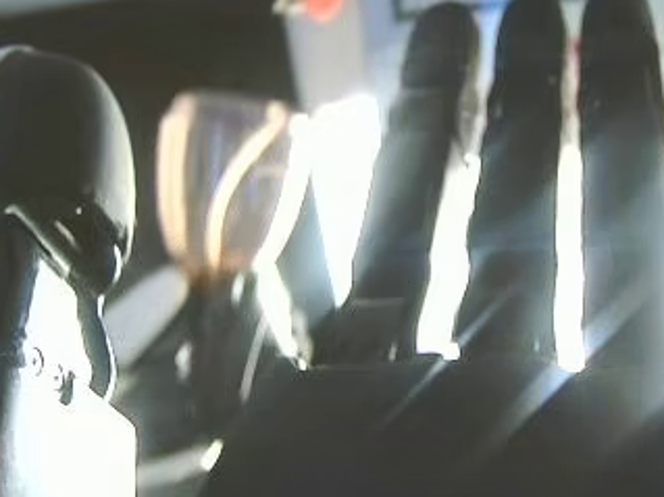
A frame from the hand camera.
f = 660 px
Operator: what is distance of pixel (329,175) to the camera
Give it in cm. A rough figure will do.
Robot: around 74 cm
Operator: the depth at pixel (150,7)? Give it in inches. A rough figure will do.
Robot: around 31 in
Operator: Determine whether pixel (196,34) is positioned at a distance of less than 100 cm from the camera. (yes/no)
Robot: yes
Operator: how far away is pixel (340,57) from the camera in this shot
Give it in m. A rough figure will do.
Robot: around 0.68 m
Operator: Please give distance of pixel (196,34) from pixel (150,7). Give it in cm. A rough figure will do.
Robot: around 7 cm
